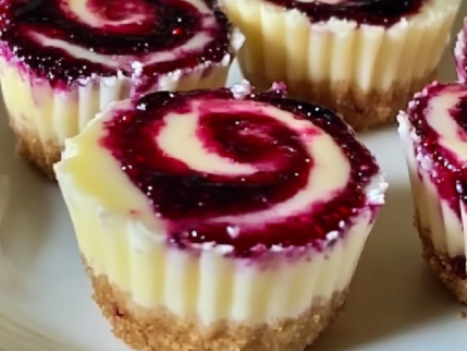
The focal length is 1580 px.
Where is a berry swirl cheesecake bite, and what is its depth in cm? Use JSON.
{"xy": [219, 220], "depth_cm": 29.4}
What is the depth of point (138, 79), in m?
0.35
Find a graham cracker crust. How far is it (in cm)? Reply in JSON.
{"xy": [211, 338], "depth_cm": 30.2}
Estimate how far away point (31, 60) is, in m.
0.35
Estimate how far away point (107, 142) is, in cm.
31.5
